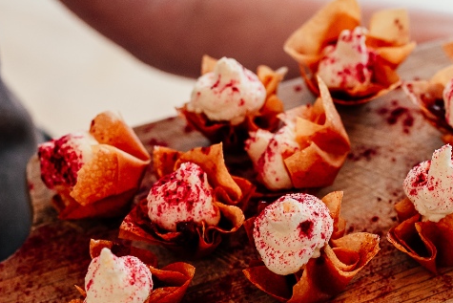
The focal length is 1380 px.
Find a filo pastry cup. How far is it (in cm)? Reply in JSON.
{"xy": [319, 266], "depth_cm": 65.0}
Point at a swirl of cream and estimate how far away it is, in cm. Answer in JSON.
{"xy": [115, 290], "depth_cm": 62.7}
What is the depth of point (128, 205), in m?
0.71
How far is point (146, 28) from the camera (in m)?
0.80
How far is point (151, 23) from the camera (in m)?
0.80
